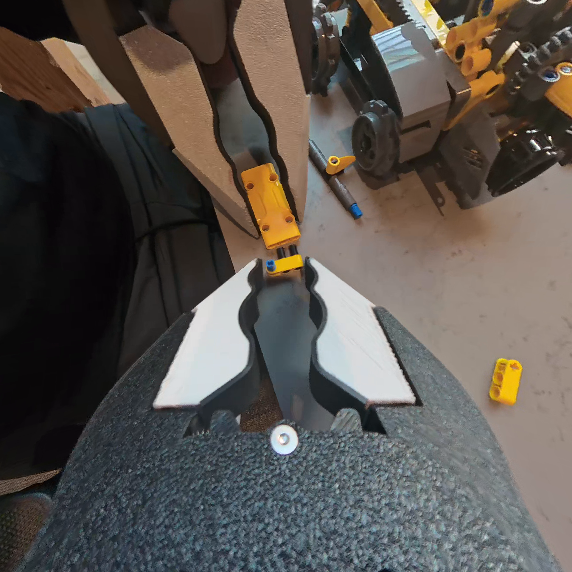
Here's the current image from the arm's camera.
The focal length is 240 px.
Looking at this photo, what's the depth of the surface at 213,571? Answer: The depth is 3.6 centimetres.
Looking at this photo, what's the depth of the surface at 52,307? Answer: The depth is 18.7 centimetres.
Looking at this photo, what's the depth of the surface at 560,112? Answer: The depth is 10.7 centimetres.
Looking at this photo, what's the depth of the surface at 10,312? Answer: The depth is 16.4 centimetres.
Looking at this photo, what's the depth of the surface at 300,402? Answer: The depth is 13.7 centimetres.
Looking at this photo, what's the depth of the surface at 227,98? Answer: The depth is 18.5 centimetres.
